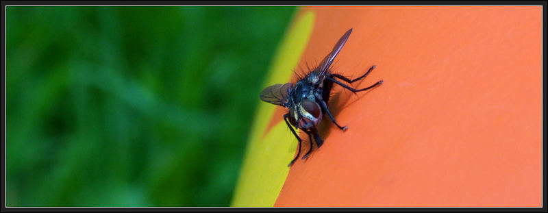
Question: What's the distance to the spot at pixel (305,143) from the camera position? Use centimeters. No need to be exact.
Answer: 8 centimeters

Question: Is it more than 4.7 centimeters from the camera to the black fly @ (311,96)?
Answer: Yes

Question: Where along the depth axis is the spot at pixel (440,144), counting from the camera? Use centimeters. No need to be exact.
Answer: 7 centimeters

Question: Give me the depth of the spot at pixel (379,109). Use centimeters. No need to be exact.
Answer: 7 centimeters

Question: I want to know how far the spot at pixel (420,63) is from the camera. Use centimeters. No need to be exact.
Answer: 7 centimeters

Question: Can you estimate how far the black fly @ (311,96) is from the spot at pixel (440,144)? Use centimeters. No need to be exact.
Answer: 2 centimeters

